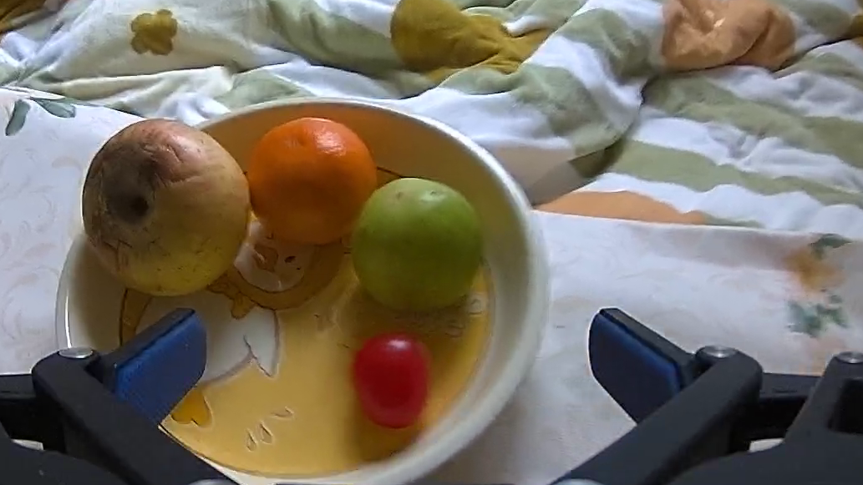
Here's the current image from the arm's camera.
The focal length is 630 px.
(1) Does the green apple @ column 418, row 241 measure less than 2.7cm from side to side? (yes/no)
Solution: No.
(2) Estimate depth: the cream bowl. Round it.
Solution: ~24cm.
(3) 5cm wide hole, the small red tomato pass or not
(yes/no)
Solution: Yes.
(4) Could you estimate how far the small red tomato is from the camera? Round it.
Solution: ~21cm.
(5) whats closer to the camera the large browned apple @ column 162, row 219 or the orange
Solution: The large browned apple.
